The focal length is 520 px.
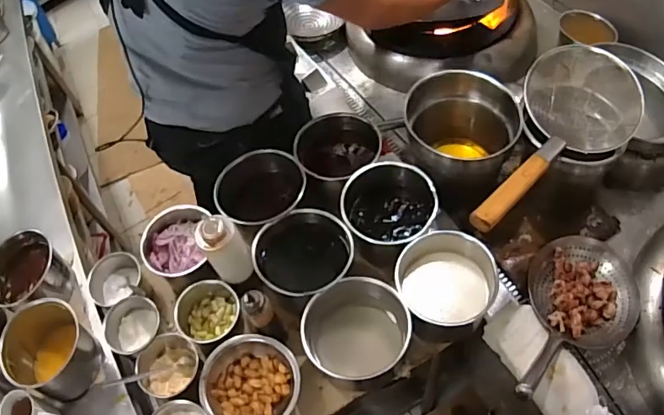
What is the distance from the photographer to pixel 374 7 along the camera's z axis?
2.890ft

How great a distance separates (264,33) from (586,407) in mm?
863

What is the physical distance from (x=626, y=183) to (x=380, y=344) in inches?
26.18

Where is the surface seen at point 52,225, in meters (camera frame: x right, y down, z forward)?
(-0.609, 0.027, 1.013)

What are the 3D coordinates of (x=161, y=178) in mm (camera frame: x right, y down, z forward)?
(-688, -124, 2017)

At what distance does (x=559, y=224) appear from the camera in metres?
1.026

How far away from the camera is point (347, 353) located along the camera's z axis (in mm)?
844

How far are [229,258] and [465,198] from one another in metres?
0.463

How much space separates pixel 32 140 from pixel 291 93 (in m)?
0.698

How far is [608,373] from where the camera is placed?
835 mm

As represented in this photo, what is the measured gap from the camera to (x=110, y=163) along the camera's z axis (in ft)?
6.849

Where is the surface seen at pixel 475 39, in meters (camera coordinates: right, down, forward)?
(0.354, -0.415, 1.189)

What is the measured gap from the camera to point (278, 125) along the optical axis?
3.423 feet

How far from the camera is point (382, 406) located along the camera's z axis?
1.339 meters

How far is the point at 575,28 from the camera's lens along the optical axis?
124.7 centimetres

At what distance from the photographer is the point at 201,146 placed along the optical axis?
100.6 centimetres
